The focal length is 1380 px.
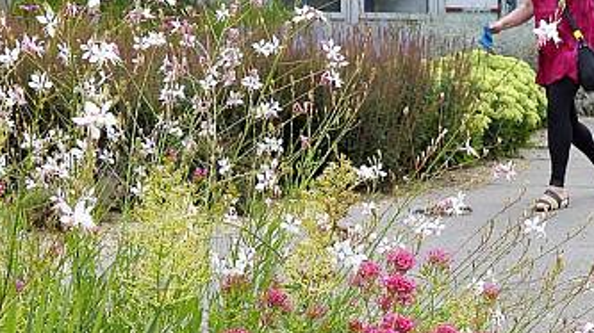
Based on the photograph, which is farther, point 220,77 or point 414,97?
point 414,97

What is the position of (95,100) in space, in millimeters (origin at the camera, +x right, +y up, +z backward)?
(-345, 113, -2364)

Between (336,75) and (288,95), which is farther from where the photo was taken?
(288,95)

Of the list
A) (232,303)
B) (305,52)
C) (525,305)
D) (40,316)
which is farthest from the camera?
(305,52)

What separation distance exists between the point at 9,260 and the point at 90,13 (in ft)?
3.32

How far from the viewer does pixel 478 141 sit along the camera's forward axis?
9.28 m

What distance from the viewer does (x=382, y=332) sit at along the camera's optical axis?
2126 mm

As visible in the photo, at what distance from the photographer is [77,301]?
7.24ft

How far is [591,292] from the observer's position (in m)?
5.09

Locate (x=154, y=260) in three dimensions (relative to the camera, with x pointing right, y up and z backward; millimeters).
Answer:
(-261, -173, -2534)

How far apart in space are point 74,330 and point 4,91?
1.49m

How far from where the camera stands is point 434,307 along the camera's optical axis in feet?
9.62

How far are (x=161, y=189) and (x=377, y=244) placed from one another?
541 millimetres

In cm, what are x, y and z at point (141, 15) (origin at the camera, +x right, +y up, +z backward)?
(-41, 41, -369)

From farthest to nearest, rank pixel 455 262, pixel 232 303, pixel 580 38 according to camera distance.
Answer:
pixel 580 38
pixel 455 262
pixel 232 303

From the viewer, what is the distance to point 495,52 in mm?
13536

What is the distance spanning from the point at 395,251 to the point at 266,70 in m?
5.32

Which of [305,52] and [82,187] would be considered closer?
[82,187]

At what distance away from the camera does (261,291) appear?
2.68 metres

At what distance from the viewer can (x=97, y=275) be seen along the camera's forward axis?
2.79 metres

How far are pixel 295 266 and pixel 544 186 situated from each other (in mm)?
6220

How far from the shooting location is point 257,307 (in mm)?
2602

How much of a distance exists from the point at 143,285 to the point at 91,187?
0.66 feet
